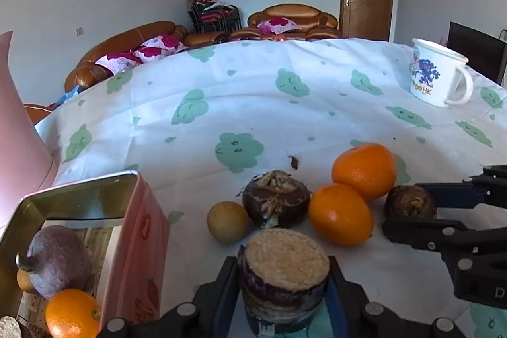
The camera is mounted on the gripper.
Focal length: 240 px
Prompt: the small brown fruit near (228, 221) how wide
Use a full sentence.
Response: The width across the small brown fruit near (228, 221) works out to 2.5 cm.

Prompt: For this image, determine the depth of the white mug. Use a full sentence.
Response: From the viewpoint of this photo, the white mug is 26.6 cm away.

